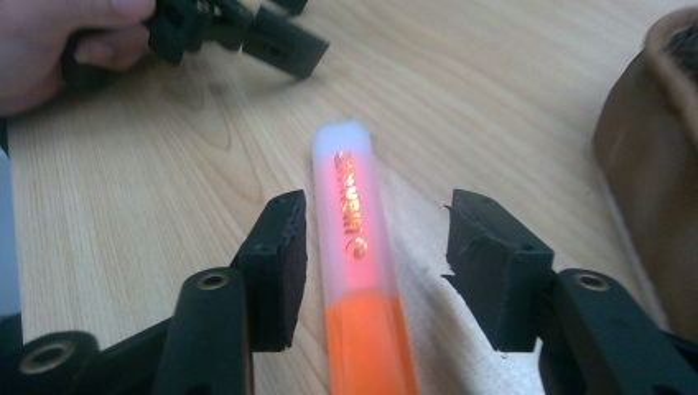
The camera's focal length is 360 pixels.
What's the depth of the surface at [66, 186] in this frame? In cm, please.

about 17.3 centimetres

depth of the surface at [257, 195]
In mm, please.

about 156 millimetres

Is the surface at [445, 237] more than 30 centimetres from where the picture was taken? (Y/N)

N

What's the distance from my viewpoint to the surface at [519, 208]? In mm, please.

about 138 millimetres

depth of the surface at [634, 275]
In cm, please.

about 11.8 centimetres

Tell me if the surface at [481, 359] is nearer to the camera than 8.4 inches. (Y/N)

Y

